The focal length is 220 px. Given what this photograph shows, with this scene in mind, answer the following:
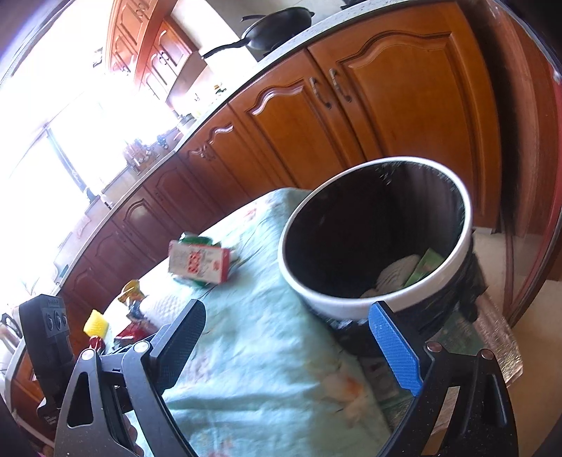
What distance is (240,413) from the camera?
0.133 m

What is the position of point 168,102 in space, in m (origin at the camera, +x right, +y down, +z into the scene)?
(-1.132, -1.335, 1.545)

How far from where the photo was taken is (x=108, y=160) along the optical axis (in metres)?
1.484

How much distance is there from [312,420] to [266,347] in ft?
0.259

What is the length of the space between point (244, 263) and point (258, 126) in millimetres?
712

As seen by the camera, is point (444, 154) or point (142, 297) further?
point (444, 154)

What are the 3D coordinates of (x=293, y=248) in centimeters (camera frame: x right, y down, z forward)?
(0.9, 0.8, 24.2)

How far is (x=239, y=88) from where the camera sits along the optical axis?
2.171 ft

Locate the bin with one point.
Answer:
(316, 291)

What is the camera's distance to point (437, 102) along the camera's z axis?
1.153 ft

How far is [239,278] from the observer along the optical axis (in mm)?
274

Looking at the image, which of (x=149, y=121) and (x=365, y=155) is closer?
(x=365, y=155)

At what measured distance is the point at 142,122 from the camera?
5.480ft

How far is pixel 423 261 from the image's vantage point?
0.838ft

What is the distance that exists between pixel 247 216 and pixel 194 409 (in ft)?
1.055

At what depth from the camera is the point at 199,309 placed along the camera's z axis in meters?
0.103

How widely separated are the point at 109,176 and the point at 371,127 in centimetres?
218.2

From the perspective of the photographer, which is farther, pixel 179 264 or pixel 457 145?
pixel 457 145
